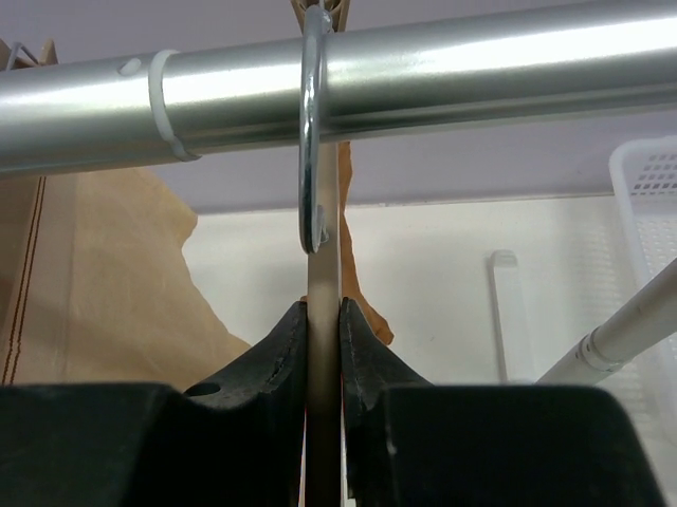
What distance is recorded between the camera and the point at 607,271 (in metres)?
0.507

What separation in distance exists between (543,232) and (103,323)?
1.661 ft

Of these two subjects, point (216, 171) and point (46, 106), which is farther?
point (216, 171)

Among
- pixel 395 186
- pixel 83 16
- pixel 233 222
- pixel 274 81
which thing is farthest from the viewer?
pixel 233 222

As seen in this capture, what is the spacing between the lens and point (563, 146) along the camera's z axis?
1.589ft

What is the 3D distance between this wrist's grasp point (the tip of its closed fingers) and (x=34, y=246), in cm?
15.5

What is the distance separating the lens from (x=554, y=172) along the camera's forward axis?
1.738 feet

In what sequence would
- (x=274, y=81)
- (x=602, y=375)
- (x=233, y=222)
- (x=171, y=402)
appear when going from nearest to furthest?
(x=171, y=402), (x=274, y=81), (x=602, y=375), (x=233, y=222)

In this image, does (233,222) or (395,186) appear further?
(233,222)

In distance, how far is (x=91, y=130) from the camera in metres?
0.098

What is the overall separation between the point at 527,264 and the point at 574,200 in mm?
123

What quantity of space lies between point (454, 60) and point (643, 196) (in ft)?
1.772

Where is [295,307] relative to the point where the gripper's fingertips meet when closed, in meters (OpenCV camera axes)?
(-0.009, -0.003, -0.016)

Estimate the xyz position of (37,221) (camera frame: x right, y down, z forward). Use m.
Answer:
(-0.148, -0.017, 0.202)

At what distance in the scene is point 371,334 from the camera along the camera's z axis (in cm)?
10.8

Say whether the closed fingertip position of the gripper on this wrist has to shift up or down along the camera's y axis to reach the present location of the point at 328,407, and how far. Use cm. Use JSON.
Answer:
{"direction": "down", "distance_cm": 2.2}

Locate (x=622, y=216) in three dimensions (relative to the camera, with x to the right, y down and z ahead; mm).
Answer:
(297, -43, 436)

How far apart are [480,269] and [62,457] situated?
538 millimetres

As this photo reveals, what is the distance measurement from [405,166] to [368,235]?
108 mm

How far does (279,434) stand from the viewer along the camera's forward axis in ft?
0.234

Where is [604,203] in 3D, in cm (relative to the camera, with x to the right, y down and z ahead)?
(35.1, -7.1, 55.1)

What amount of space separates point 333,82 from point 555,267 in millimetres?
510

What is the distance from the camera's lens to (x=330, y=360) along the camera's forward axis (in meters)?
0.119

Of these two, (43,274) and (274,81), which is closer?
(274,81)

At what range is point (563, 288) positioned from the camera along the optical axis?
0.504m

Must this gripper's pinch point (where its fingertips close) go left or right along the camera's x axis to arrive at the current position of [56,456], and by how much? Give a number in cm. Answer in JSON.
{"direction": "left", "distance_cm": 1.6}

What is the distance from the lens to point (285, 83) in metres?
0.090
